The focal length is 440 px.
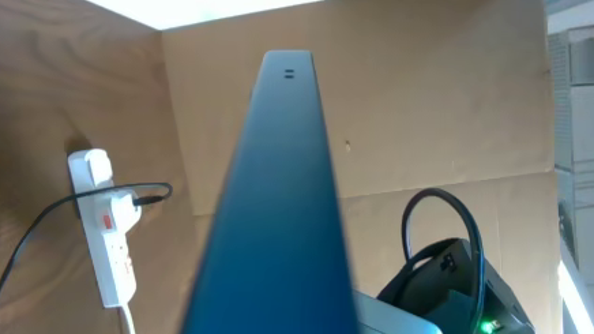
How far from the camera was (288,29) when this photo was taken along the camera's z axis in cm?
89.8

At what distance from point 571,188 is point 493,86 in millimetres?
2553

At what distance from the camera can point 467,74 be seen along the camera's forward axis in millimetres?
886

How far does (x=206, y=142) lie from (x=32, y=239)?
0.530m

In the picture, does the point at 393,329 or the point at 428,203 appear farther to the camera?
the point at 428,203

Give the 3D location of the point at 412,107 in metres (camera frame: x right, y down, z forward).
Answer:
(0.232, -0.121, 0.905)

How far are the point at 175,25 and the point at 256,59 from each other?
182 millimetres

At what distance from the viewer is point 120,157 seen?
678 mm

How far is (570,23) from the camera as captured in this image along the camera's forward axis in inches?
107.11

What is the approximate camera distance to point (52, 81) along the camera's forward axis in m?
0.526

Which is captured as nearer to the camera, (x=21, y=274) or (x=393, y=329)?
(x=393, y=329)

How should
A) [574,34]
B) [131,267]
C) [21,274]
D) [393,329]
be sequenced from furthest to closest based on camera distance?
[574,34]
[131,267]
[21,274]
[393,329]

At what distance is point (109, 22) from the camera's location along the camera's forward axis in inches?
27.72

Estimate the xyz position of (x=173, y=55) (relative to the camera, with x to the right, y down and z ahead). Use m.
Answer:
(-0.260, -0.235, 0.931)

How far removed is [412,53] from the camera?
2.911 feet

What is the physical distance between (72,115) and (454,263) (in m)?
0.504

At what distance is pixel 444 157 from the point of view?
0.919 m

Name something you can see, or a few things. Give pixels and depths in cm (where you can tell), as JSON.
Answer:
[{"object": "phone", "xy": [275, 246]}, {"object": "socket", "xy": [113, 248], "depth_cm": 56.1}, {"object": "cardboard wall", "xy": [418, 94], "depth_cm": 90.0}]
